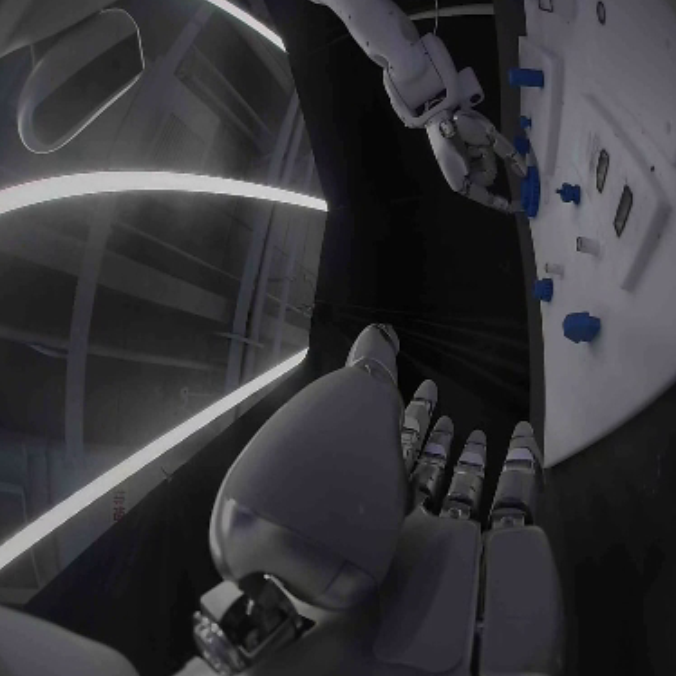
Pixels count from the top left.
1. Checking: how far is the spot at (215, 328) from my camera right now in feet? No need to be exact. Don't use digits.
eight feet
2. Which of the two, the gear at (526, 190) or the spot at (514, 131), is further from the camera?
the spot at (514, 131)
3. What's the depth to the spot at (208, 261) in feet? No need to be exact. Don't use digits.
seven feet
